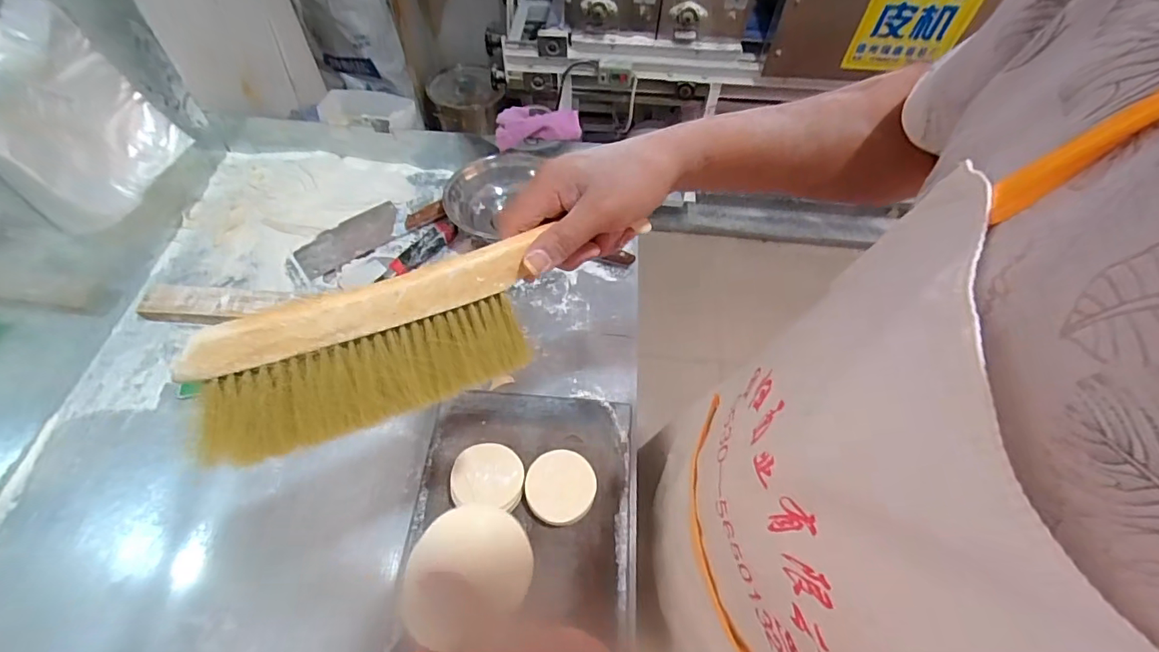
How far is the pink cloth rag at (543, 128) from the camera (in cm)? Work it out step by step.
Endpoints: (495, 130), (578, 119)
True size ≈ 15.3 cm
Size in pixels = √((578 − 495)² + (130 − 119)²) = 84 px
Focal length ≈ 500 px
Depth = focal length × true size ÷ size in pixels = 500 × 15.3 ÷ 84 = 91.1 cm
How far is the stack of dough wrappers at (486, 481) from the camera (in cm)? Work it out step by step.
Endpoints: (449, 477), (524, 477)
True size ≈ 9.6 cm
Size in pixels = 524 − 449 = 75 px
Depth = focal length × true size ÷ size in pixels = 500 × 9.6 ÷ 75 = 64.0 cm
